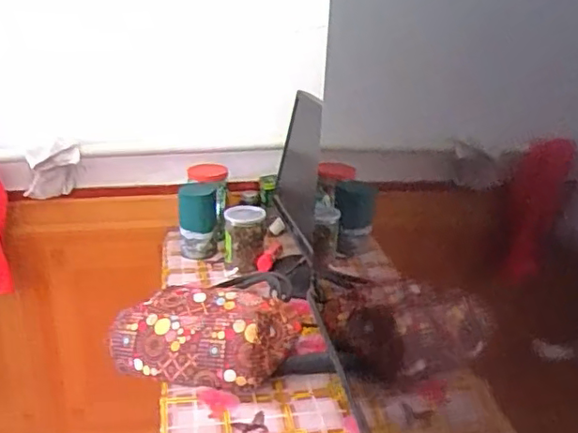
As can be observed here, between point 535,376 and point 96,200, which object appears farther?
point 535,376

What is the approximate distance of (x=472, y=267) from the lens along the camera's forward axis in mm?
1708

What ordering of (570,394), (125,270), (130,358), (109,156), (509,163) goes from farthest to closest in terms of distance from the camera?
(570,394) → (509,163) → (125,270) → (109,156) → (130,358)

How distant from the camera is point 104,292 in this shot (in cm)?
150.8

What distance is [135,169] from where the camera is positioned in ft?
4.479

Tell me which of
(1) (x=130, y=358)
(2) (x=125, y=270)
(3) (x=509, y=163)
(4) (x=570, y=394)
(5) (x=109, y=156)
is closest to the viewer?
(1) (x=130, y=358)

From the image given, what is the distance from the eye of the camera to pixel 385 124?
1.401 m

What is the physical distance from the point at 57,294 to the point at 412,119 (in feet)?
3.284

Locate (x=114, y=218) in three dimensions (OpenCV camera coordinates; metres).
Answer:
(-0.434, 0.006, 1.427)

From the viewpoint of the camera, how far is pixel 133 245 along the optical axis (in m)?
1.452

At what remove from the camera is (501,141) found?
1.541 metres

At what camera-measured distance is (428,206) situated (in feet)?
5.382

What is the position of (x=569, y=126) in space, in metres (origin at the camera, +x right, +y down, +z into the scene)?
(0.723, -0.234, 1.544)

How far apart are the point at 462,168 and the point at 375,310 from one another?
71.9 cm

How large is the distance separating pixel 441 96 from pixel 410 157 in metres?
0.197

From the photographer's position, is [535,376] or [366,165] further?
[535,376]

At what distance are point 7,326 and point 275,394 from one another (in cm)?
85.0

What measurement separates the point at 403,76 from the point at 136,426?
1219mm

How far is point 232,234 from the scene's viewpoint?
124.6cm

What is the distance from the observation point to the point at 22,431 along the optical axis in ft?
5.385

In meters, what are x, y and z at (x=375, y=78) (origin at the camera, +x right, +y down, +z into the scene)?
(0.191, -0.306, 1.299)

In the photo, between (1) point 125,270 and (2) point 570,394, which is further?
(2) point 570,394

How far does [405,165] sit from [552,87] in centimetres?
38.1
